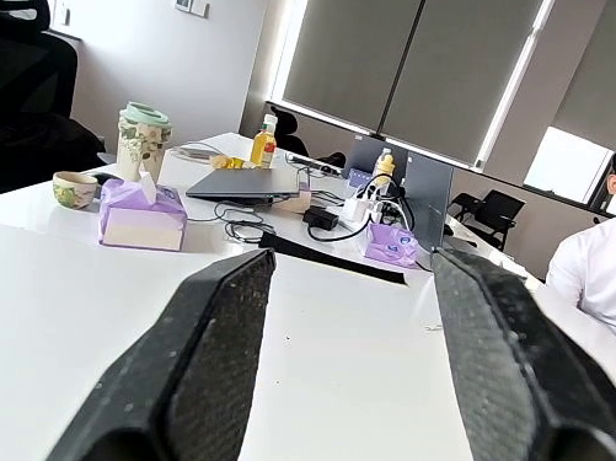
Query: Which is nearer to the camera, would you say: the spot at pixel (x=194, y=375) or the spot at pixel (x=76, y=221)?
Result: the spot at pixel (x=194, y=375)
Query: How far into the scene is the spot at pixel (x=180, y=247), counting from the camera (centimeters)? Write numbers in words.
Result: fifty-six centimetres
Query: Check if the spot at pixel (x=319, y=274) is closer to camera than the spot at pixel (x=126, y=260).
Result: no
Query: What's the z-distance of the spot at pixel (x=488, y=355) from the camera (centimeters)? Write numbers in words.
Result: six centimetres
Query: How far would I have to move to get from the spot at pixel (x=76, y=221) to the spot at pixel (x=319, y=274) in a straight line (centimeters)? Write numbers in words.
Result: thirty-six centimetres
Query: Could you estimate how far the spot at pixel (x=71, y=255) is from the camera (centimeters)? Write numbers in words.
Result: forty-seven centimetres
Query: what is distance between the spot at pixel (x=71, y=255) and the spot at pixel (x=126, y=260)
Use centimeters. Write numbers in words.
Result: six centimetres
